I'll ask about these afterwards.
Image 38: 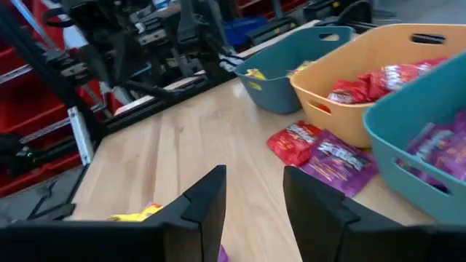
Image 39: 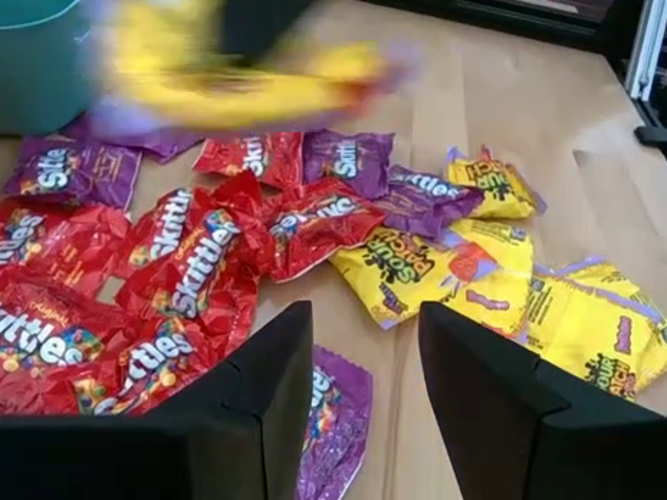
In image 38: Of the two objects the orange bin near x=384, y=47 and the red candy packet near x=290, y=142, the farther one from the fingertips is the orange bin.
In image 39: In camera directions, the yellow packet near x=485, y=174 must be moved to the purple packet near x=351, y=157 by 9.3cm to the left, 1.1cm up and 0.2cm back.
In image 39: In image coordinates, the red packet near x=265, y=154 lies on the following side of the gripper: left.
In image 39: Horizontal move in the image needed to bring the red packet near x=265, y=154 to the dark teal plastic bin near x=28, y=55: left.
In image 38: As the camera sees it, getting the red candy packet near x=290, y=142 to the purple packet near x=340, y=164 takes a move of 4.4cm to the right, 2.4cm down and 6.7cm back.
